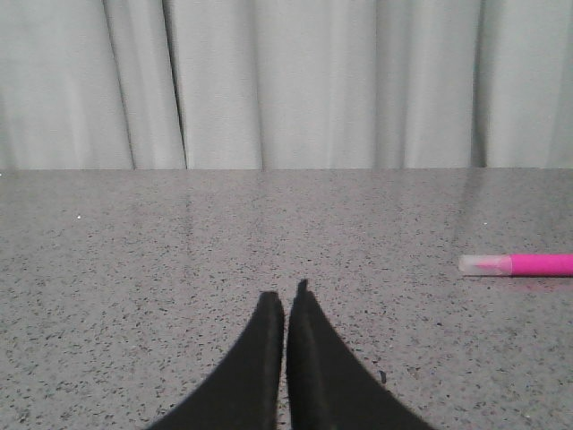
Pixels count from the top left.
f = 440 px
How far apart are the surface at (327, 109) and the surface at (224, 404) in real space, point to point? Answer in inches. Answer in a sentence.
=> As the crow flies, the surface at (327, 109) to the surface at (224, 404) is 21.7 in.
Compared to the surface at (224, 404), how much farther from the lens is the surface at (469, 279)? Answer in inches. Answer in a sentence.
=> Seen from the camera, the surface at (469, 279) lies further off than the surface at (224, 404) by about 10.6 in.
What's the camera's distance to the surface at (157, 251)? Answer in inches. Answer in a sentence.
=> The camera is separated from the surface at (157, 251) by 14.9 in.
Could you estimate how far the surface at (510, 114) is from the camera? Answer in inches. Answer in a sentence.
=> The distance from the camera to the surface at (510, 114) comes out to 23.5 in.
What depth would a depth sensor at the camera report for the surface at (481, 173)? Answer in inches. Answer in a sentence.
=> The surface at (481, 173) appears at a camera distance of 23.1 in.
For this image, determine the depth of the surface at (327, 109). Answer in inches. Answer in a sentence.
=> The z-distance from the camera to the surface at (327, 109) is 23.3 in.
